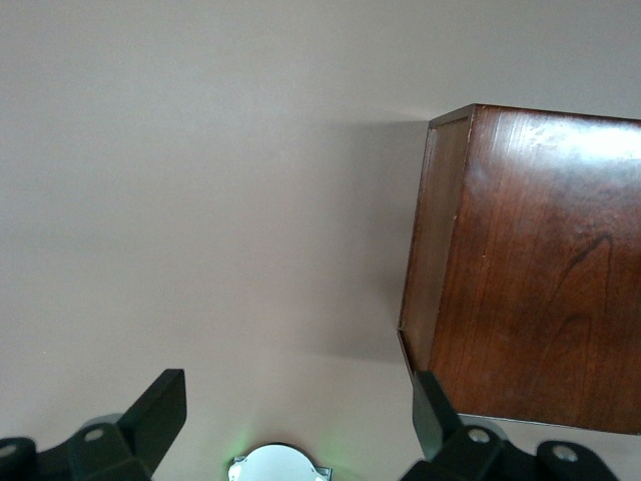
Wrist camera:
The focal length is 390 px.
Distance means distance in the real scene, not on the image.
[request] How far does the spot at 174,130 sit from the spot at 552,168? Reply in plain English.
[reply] Estimated: 522 mm.
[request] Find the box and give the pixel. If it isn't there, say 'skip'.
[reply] 532,270
